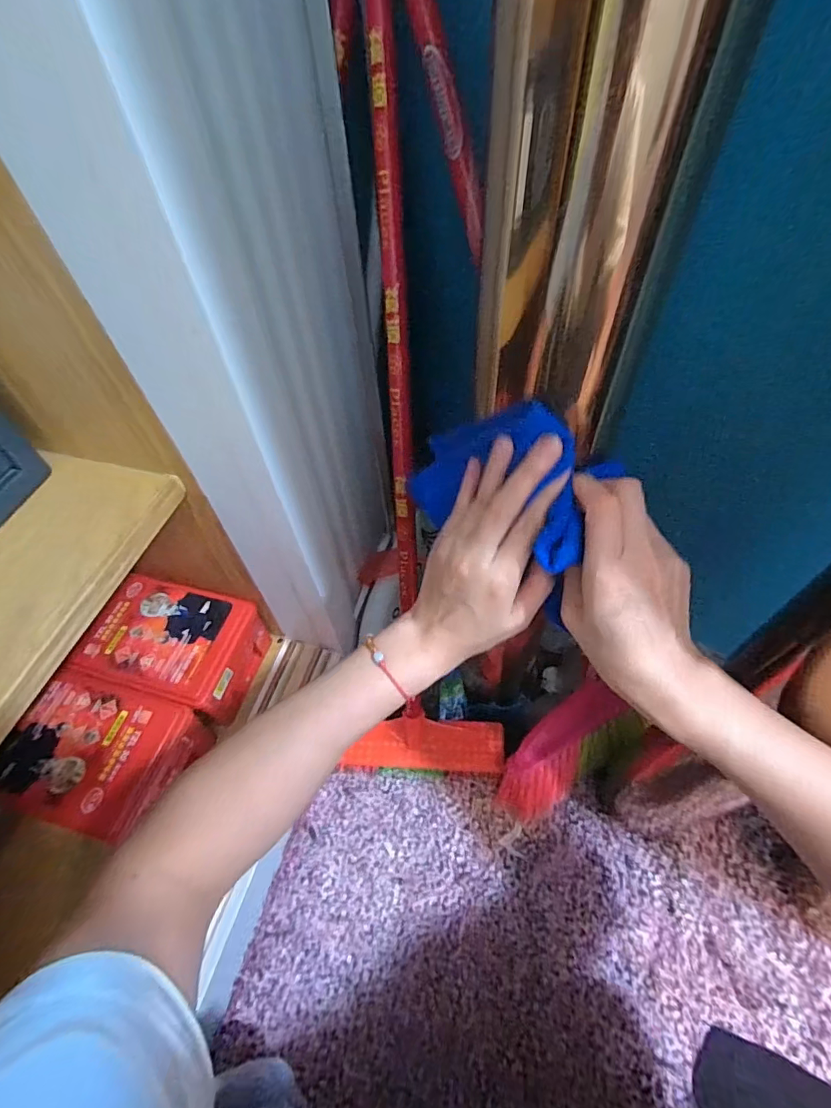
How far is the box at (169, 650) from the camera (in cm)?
61.6
